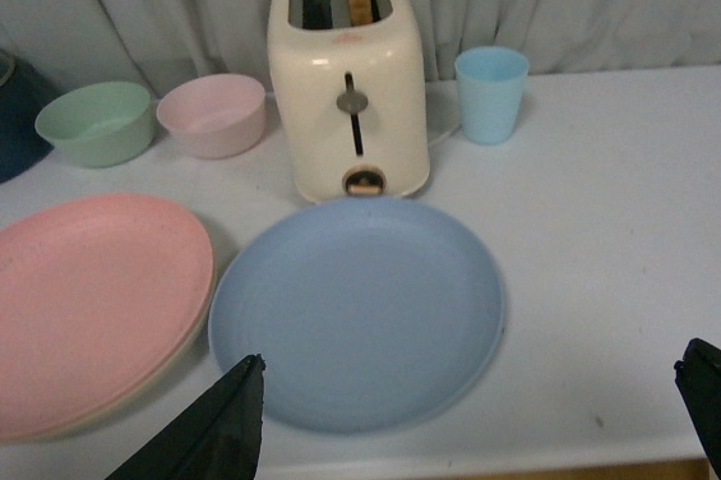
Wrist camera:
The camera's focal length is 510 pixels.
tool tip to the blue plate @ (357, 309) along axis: 25.5 cm
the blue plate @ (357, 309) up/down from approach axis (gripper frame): Down: 18.4 cm
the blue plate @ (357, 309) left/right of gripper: Left
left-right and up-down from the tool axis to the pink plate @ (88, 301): Left: 28.0 cm / down: 18.7 cm
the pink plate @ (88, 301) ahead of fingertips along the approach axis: 26.8 cm
